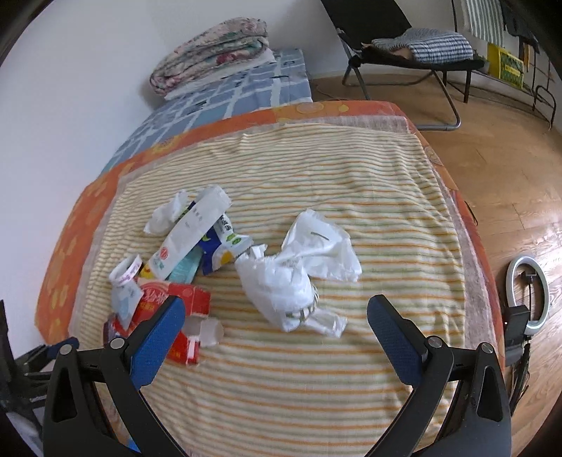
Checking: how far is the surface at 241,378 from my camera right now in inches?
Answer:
6.3 inches
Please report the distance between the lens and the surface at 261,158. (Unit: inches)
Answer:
12.4 inches
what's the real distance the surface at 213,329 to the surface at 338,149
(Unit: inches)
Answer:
10.9 inches
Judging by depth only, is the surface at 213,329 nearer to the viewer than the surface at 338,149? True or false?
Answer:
True
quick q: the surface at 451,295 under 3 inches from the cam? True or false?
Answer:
False
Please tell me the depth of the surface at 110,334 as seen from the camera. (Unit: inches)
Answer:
7.4 inches
